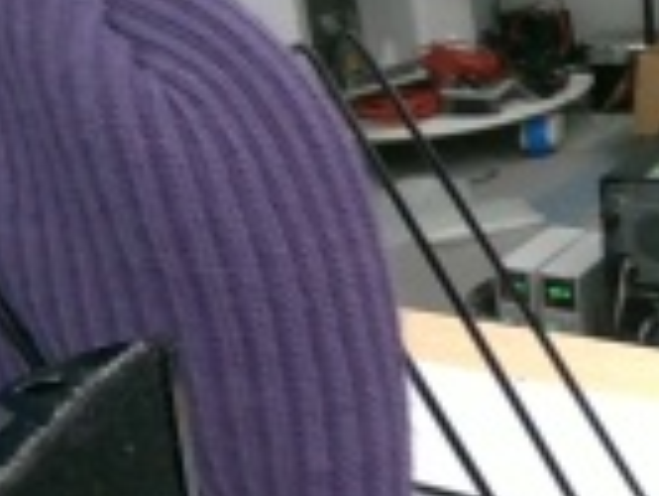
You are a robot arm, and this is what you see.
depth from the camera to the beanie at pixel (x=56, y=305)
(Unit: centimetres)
23.2 centimetres.
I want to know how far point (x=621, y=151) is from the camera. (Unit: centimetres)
287.9 centimetres.
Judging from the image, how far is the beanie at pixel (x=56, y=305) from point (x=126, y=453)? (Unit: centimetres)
15.2 centimetres.
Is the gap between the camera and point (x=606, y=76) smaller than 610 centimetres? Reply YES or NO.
YES.
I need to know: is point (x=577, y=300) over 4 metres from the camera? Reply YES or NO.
NO.
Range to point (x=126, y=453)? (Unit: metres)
0.086 metres.
